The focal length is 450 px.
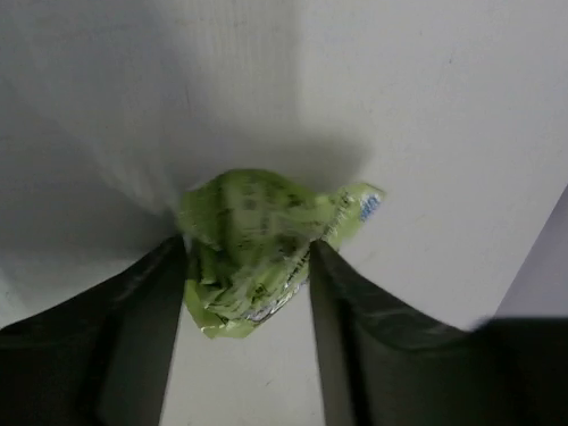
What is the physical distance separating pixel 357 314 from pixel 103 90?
77 mm

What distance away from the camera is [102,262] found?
0.134 meters

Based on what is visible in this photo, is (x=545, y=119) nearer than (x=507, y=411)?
No

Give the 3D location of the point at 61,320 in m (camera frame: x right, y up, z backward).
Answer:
(-0.039, -0.019, -0.076)

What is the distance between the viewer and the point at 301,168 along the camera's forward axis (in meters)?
0.169

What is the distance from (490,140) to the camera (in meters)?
0.269

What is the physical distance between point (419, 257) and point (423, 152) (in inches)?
4.04

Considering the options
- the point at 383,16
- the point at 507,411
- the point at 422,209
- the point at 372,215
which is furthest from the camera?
the point at 422,209

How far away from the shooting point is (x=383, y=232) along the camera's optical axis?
24.7 cm

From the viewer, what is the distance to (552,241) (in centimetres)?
49.7

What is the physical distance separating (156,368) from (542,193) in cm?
40.6

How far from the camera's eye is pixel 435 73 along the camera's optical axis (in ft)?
0.624

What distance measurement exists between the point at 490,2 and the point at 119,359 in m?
0.194

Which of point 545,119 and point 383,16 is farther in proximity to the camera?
point 545,119

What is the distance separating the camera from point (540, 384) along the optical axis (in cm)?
3.3

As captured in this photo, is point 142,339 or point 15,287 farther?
point 15,287

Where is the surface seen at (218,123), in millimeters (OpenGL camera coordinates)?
(-19, 27, -131)

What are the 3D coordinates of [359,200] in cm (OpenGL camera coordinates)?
(3.0, 0.5, -18.2)

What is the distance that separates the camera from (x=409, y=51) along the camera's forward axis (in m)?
0.170

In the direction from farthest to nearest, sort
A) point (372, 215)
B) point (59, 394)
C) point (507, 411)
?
point (372, 215) > point (59, 394) > point (507, 411)

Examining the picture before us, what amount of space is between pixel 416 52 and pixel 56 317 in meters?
0.155

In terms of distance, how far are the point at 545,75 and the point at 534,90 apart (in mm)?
10

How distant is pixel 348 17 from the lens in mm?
140
